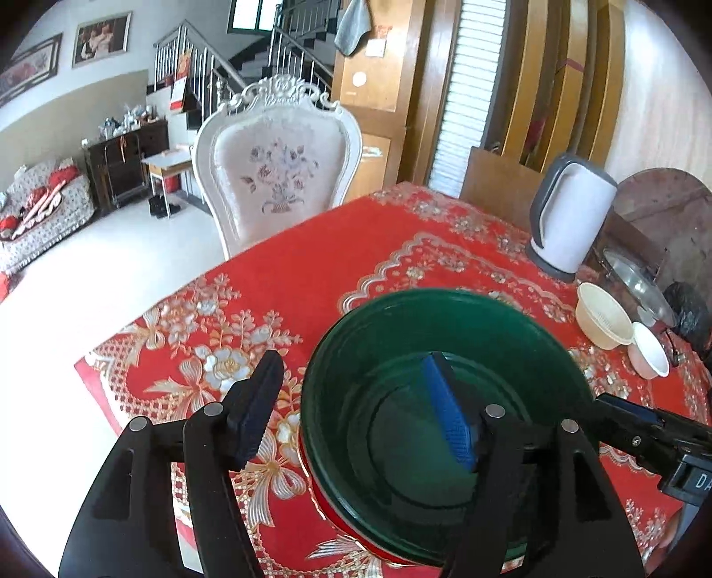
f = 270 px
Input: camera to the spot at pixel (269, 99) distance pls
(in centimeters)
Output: 56.8 cm
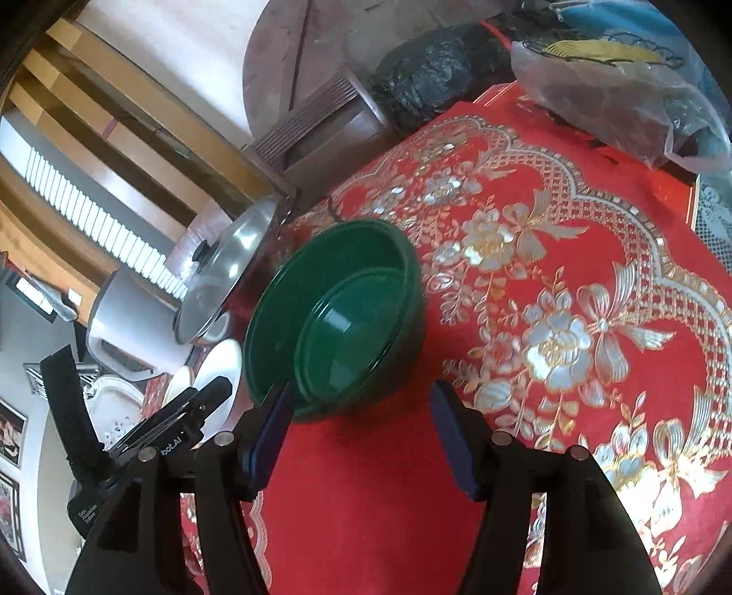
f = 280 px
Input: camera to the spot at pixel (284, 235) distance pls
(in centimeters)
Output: 35.4 cm
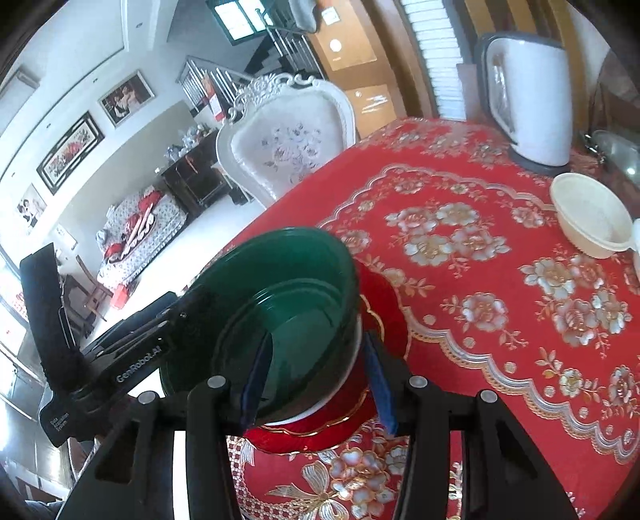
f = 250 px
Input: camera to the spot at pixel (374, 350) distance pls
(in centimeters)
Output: 9.9 cm
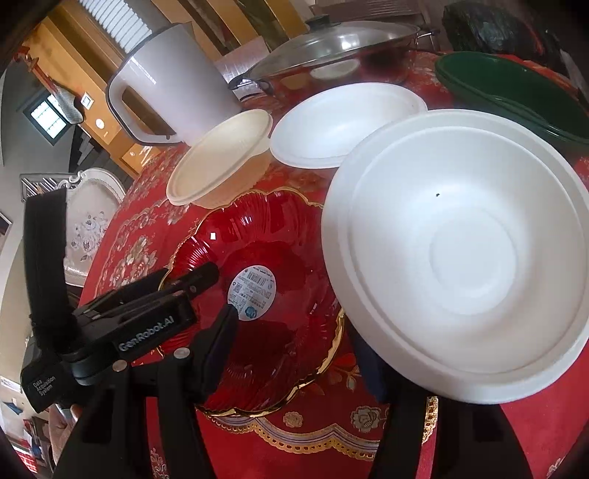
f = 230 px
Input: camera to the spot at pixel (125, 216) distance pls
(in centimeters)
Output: 43.9 cm
